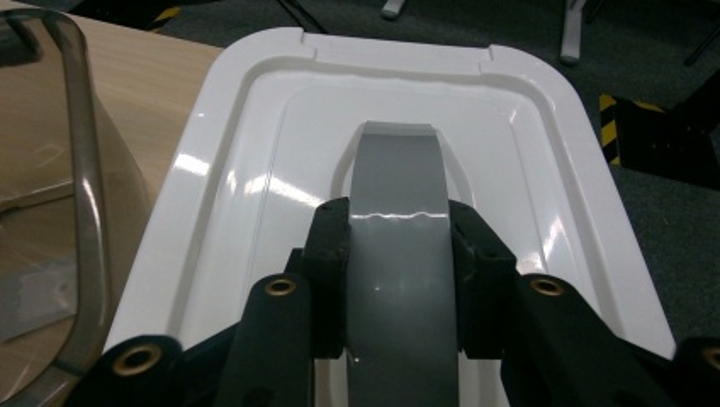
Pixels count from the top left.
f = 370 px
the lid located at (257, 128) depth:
21 cm
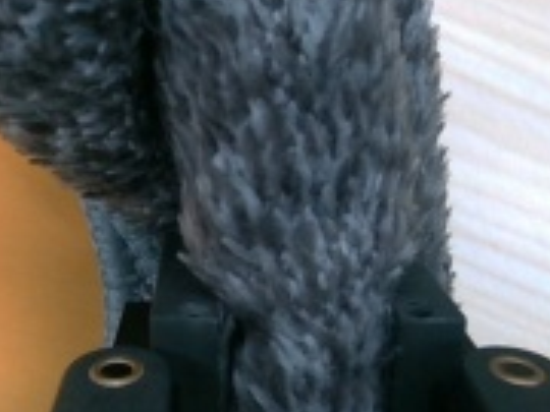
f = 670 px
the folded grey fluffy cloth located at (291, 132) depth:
7 cm
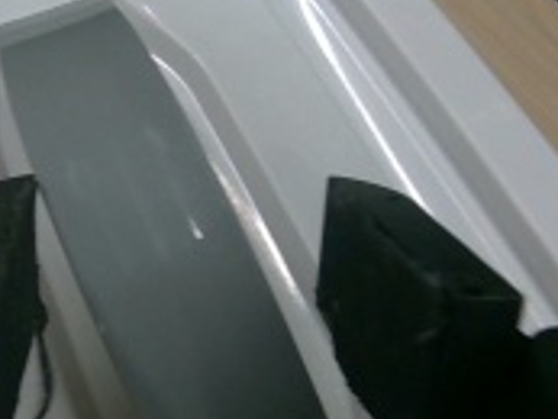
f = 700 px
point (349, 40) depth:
22 cm
